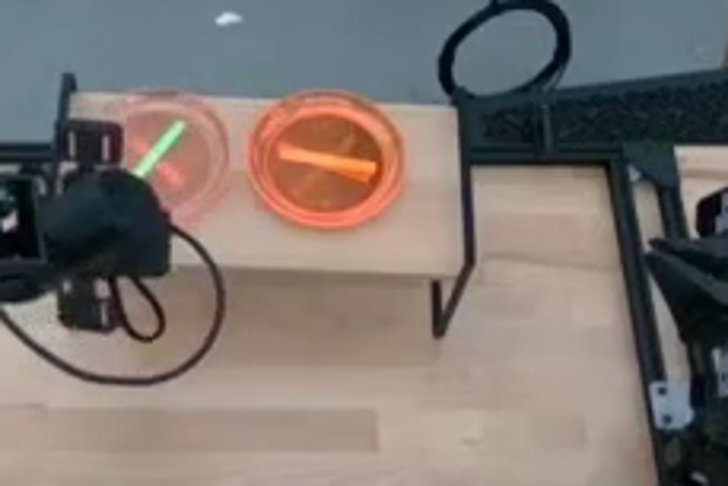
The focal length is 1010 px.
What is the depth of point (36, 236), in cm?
72.1
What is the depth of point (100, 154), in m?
0.82
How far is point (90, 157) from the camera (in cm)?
82.4
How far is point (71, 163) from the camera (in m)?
0.83
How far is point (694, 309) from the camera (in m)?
0.72
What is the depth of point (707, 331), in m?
0.72
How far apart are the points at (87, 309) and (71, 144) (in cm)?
14.3
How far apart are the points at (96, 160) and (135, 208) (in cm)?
10.9
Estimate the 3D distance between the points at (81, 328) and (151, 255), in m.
0.11
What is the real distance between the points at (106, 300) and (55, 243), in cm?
14.4
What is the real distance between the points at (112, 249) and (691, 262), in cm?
41.3
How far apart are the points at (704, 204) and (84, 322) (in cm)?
51.1
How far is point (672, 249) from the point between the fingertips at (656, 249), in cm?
1.4
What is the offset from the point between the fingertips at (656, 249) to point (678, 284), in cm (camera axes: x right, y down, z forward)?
1.7, 2.4, 0.2
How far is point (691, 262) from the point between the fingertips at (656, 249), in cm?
3.9
